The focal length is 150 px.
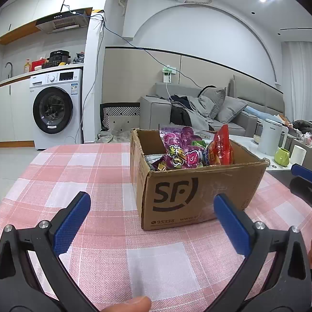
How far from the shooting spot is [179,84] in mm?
2401

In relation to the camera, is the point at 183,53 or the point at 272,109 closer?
the point at 183,53

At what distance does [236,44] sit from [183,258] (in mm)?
3999

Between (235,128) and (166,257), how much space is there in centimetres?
225.3

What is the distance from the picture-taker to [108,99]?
7.624ft

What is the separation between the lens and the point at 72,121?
5.152 ft

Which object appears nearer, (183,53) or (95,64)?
(95,64)

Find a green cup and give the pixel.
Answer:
(282,157)

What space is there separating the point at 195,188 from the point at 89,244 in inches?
8.31

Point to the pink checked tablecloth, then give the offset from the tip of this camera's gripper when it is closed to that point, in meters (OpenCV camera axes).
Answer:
[99,173], offset (-0.169, 0.021, 0.291)

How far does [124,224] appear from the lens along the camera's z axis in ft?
0.888

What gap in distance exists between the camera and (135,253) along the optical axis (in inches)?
8.38

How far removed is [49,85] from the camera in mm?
1317

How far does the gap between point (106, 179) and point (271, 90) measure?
15.281 feet

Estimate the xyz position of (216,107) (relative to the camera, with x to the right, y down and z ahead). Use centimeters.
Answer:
(98.9, -78.7, 217.9)

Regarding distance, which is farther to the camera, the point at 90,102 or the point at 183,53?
the point at 183,53

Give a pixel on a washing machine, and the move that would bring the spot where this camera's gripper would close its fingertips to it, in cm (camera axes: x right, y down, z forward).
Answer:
(57, 108), offset (-124.3, -62.9, 137.9)

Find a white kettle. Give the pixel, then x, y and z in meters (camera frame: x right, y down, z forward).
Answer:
[271, 138], at (1.027, -0.142, 1.018)

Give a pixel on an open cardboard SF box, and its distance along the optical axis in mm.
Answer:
[187, 189], 217 mm

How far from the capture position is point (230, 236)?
0.082 m

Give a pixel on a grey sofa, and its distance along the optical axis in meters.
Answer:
(228, 113), 2.210 meters

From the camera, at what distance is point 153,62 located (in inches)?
87.65

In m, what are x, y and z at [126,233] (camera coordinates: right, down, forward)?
(-0.055, 0.148, 0.250)
